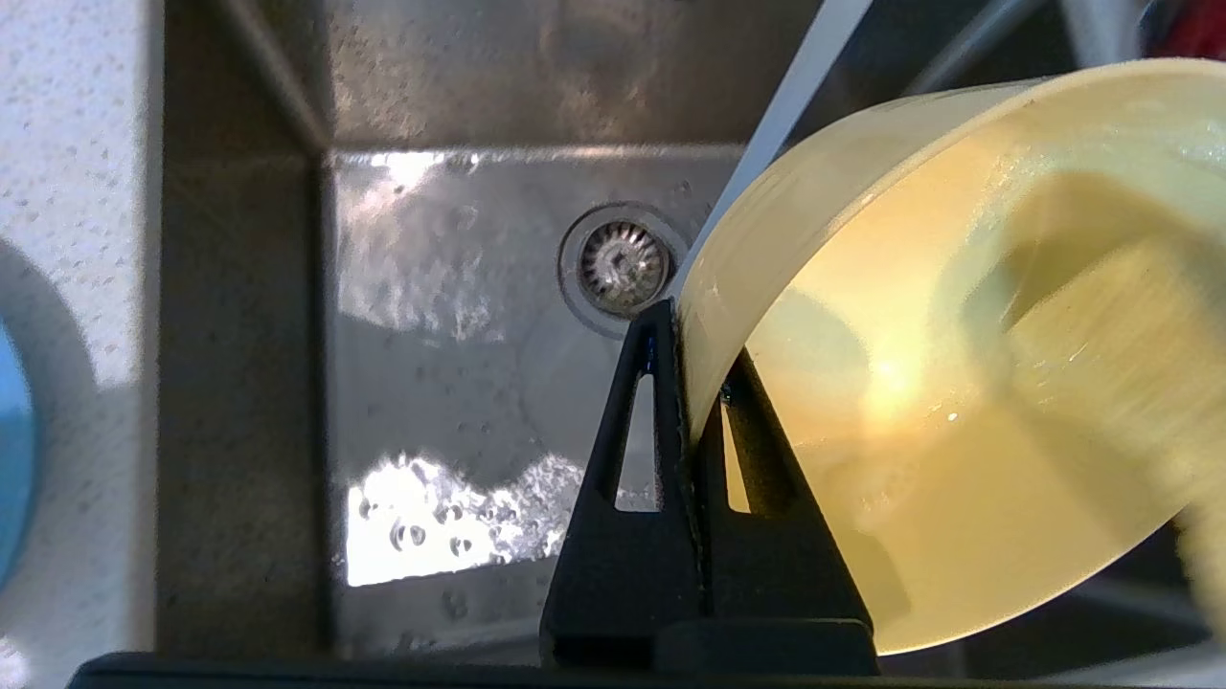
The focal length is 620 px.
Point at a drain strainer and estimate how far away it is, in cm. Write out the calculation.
Position in the image: (624, 245)
Edge pixels: (571, 308), (658, 216)
Size in the image = sqrt((658 - 571)**2 + (308 - 216)**2) = 127 px
Actual size ~ 10.3 cm
Distance = focal length * actual size / size in the image = 620 * 10.3 / 127 = 50.3 cm
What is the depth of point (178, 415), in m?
0.253
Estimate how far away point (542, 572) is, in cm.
43.6
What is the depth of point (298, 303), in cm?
39.5
